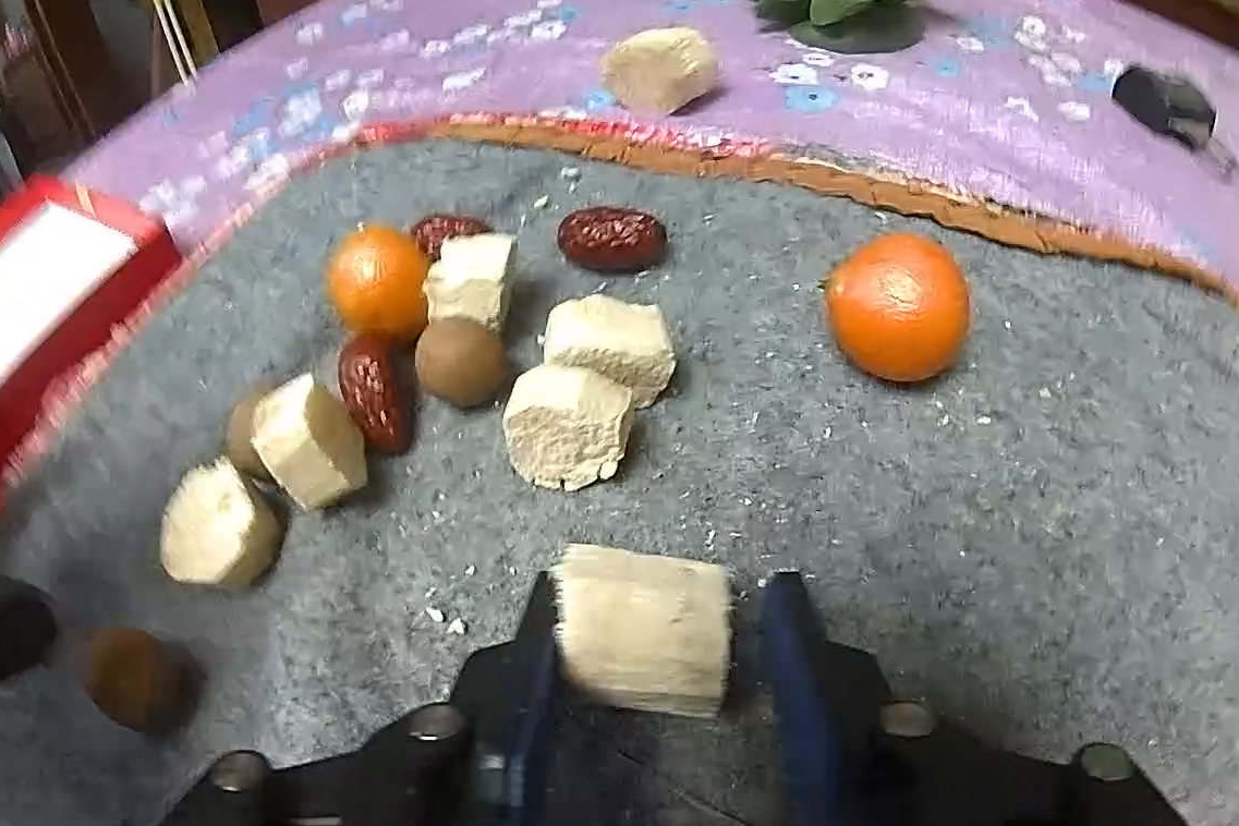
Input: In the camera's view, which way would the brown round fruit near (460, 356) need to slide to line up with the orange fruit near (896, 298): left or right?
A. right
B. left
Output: A. right
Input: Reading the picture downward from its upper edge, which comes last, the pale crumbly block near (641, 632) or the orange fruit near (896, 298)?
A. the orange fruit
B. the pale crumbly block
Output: B. the pale crumbly block
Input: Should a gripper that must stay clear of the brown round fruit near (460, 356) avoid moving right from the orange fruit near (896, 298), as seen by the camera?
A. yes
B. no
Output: B. no
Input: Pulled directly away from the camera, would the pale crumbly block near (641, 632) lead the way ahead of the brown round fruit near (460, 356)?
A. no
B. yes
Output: A. no
